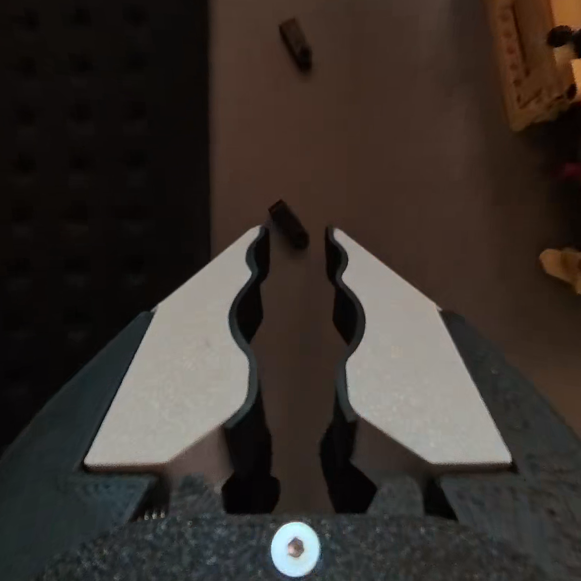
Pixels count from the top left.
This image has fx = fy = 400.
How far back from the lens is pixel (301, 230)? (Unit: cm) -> 17.6 cm
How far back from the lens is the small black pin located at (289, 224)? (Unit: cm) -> 17.6 cm
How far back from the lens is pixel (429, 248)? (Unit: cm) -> 17.7 cm
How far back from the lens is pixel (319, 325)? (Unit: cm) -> 17.7 cm
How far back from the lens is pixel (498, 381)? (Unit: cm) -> 7.7 cm
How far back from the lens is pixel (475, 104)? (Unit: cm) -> 18.0 cm
